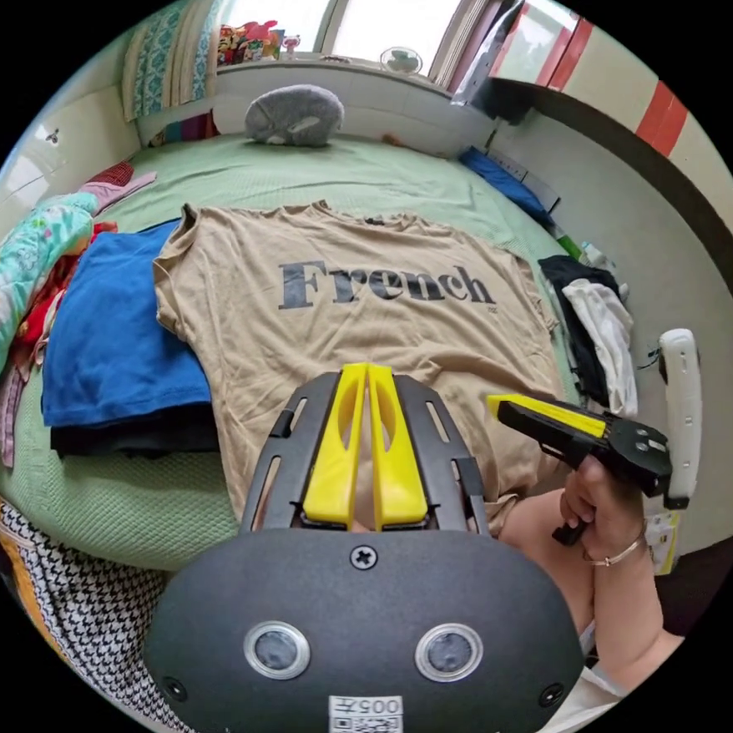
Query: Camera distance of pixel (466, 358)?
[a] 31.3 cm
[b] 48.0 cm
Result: a
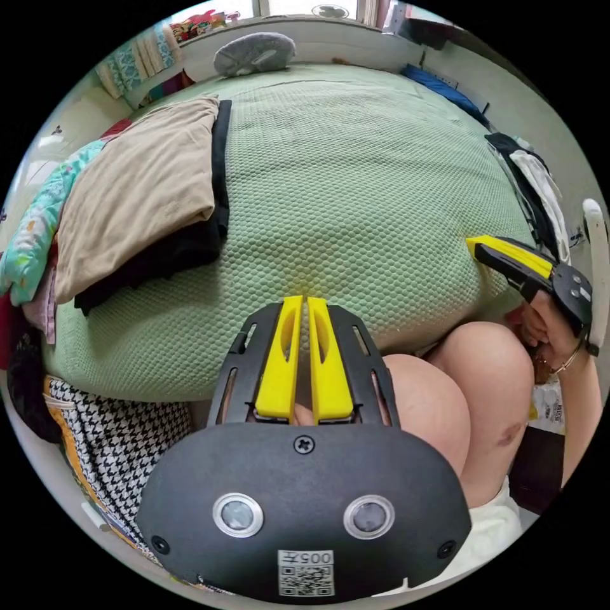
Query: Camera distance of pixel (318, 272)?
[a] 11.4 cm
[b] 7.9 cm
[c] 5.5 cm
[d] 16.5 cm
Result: d
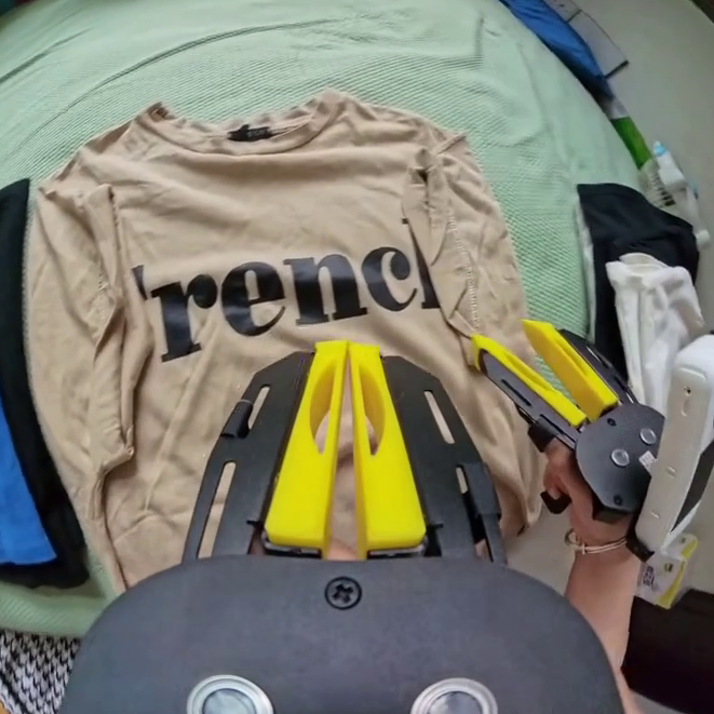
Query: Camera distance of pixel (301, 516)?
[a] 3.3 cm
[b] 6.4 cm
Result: b
